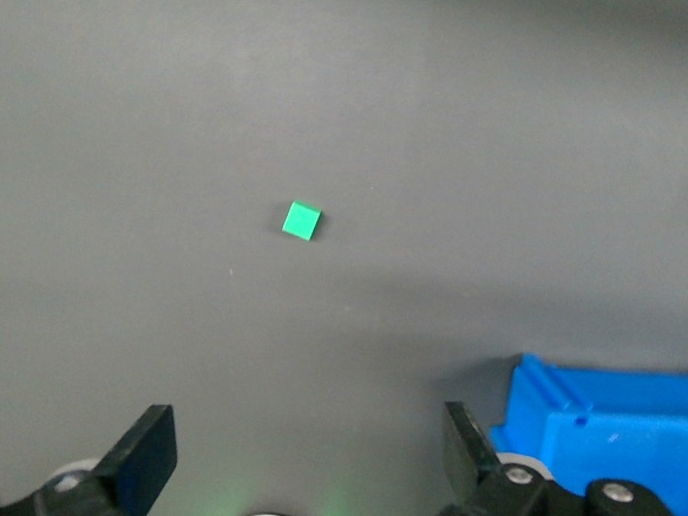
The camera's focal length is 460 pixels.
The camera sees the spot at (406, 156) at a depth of 56 cm.
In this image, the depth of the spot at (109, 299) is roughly 61 cm.
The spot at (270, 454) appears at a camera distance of 66 cm.
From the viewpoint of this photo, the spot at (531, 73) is 54 cm away.
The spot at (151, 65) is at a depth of 54 cm.
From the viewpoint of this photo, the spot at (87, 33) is 53 cm away.
